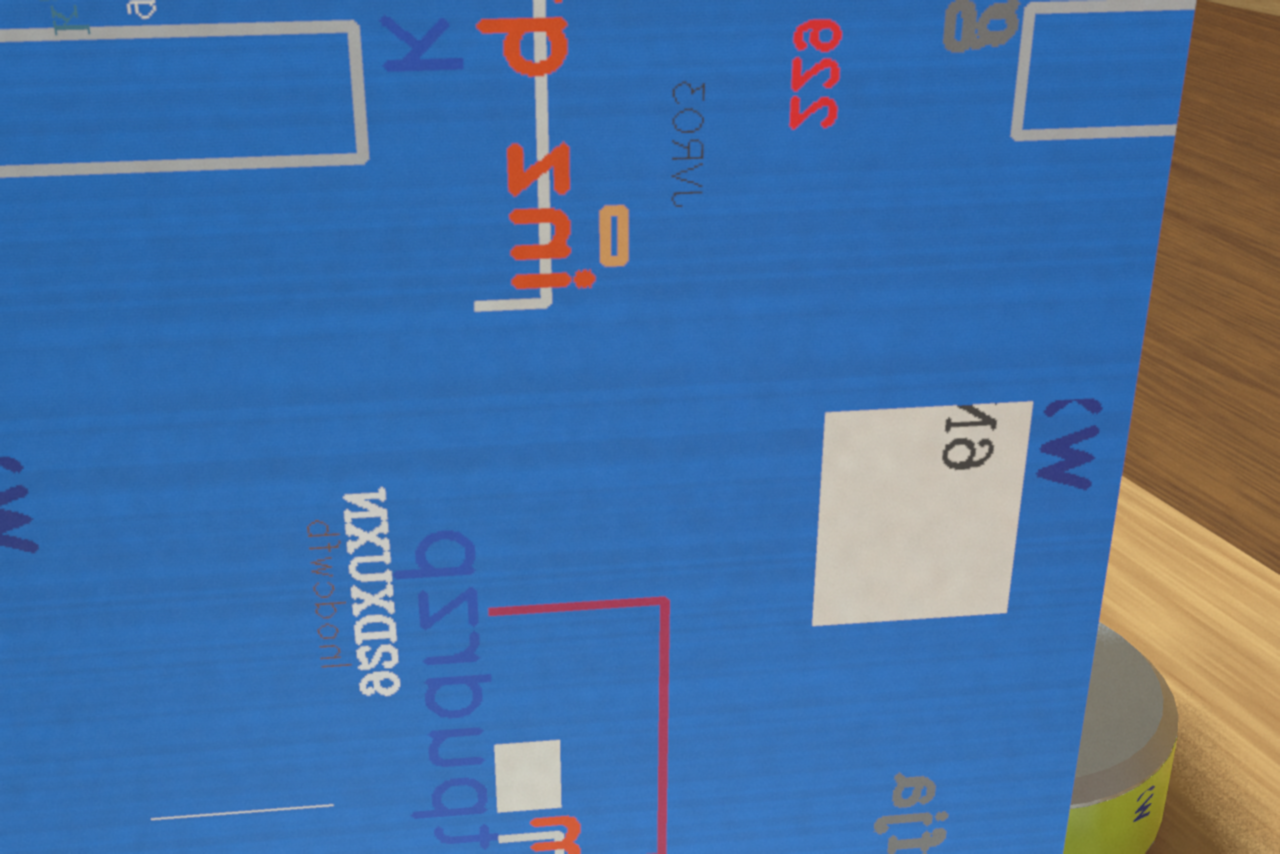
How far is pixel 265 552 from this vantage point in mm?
251

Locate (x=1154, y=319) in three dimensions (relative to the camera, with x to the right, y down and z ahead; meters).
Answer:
(0.712, -0.149, 2.327)

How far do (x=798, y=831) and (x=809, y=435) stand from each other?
0.077 meters

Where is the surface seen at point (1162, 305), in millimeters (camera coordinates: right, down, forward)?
(736, -171, 2370)

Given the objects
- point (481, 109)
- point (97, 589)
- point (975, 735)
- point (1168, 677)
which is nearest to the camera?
point (481, 109)

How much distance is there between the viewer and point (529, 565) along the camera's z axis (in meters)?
0.258

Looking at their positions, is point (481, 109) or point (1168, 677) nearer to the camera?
point (481, 109)

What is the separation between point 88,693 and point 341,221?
87 millimetres

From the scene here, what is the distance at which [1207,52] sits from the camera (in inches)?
140.42

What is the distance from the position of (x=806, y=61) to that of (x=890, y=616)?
0.305 feet

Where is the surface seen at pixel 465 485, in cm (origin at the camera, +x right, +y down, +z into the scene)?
(-2.6, 0.9, 25.0)

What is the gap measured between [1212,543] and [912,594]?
0.290 metres

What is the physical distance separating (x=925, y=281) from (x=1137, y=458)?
1810 mm

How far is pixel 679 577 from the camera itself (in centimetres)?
26.2

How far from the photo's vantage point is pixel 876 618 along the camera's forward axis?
0.270 meters

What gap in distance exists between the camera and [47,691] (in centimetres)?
25.8

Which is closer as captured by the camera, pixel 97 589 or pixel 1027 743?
pixel 97 589

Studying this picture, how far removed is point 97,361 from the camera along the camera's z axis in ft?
0.767

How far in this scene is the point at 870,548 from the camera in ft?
0.866

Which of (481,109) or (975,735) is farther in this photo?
(975,735)

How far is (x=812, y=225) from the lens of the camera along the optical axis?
23.8cm

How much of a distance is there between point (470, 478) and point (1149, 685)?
217mm

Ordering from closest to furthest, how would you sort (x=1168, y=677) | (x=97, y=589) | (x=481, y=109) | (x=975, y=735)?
1. (x=481, y=109)
2. (x=97, y=589)
3. (x=975, y=735)
4. (x=1168, y=677)
